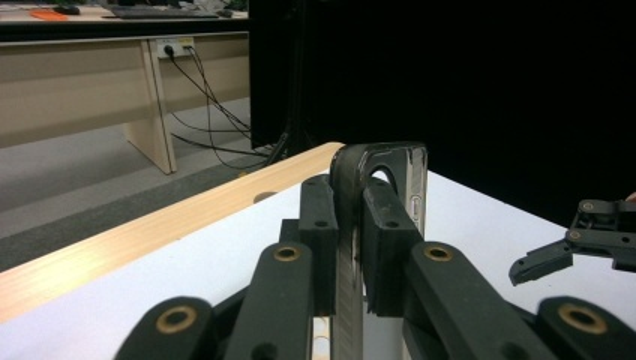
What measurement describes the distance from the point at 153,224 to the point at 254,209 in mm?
136

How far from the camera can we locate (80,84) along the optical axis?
1.28m

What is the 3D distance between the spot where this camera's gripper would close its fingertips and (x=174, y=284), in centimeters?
28.4

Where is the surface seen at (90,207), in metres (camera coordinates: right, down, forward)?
(-1.012, 0.122, 1.442)

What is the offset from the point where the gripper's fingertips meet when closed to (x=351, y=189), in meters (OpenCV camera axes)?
(0.001, -0.005, -0.016)

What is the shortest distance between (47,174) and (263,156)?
109.2 cm

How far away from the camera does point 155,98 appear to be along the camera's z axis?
4.874 feet

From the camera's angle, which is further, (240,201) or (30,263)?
(240,201)

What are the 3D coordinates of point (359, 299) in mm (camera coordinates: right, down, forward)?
(13, 36, 98)

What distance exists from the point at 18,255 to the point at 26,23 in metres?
0.88

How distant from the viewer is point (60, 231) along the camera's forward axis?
4.283 ft

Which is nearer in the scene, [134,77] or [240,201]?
[240,201]

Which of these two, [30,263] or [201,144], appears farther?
[201,144]

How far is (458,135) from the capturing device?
1086mm

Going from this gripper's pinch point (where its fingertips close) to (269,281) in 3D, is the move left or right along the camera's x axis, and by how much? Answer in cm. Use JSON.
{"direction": "left", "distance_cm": 1.9}

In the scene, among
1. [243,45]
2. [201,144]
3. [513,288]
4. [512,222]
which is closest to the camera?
[513,288]

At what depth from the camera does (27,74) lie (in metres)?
1.16

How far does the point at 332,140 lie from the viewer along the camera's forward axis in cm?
149.6

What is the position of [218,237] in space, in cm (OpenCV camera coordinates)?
(-12.0, 6.9, 39.3)

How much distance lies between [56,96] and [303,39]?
984mm

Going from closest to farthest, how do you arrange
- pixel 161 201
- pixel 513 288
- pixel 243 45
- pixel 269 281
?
1. pixel 269 281
2. pixel 513 288
3. pixel 161 201
4. pixel 243 45

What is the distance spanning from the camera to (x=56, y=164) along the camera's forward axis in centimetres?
172.8

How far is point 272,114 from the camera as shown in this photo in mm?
1528

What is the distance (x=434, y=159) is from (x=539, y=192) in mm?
339

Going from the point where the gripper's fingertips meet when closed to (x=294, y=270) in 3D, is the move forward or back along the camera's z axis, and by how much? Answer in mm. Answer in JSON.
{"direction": "back", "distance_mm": 49}

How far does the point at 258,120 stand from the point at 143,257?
48.61 inches

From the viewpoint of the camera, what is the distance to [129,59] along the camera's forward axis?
1356mm
